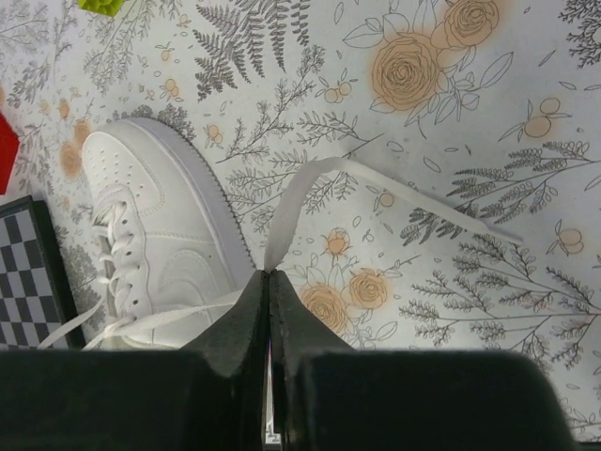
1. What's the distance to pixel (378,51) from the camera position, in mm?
Pixel (378,51) sits about 250 mm away.
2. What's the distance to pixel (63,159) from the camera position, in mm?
Pixel (63,159) sits about 437 mm away.
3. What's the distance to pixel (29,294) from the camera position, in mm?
Pixel (29,294) sits about 498 mm away.
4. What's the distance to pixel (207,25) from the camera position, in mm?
Pixel (207,25) sits about 307 mm away.
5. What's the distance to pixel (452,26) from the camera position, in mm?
Pixel (452,26) sits about 228 mm away.
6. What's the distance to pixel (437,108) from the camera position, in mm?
Pixel (437,108) sits about 241 mm away.
